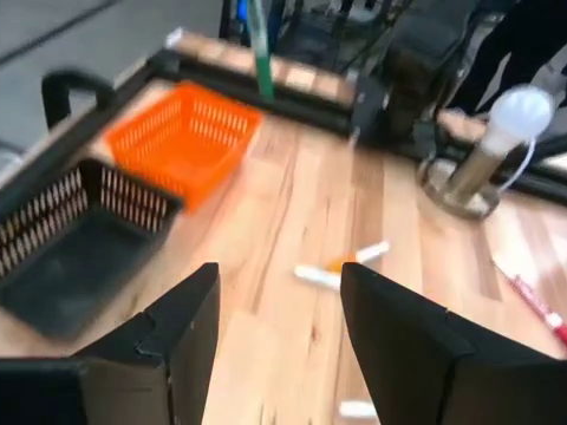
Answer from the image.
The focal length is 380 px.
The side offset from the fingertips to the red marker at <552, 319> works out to 29 cm right.
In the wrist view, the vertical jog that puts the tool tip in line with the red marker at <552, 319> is 17 cm down.
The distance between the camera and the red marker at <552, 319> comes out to 38 cm.
